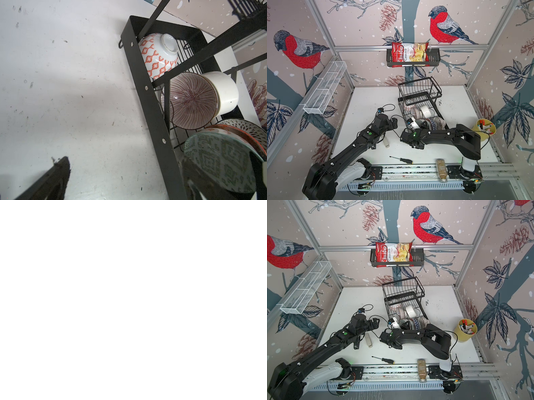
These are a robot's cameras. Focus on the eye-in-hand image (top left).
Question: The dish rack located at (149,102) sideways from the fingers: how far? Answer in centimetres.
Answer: 4.8 centimetres to the right

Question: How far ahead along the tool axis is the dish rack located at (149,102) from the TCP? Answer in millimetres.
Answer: roughly 124 millimetres

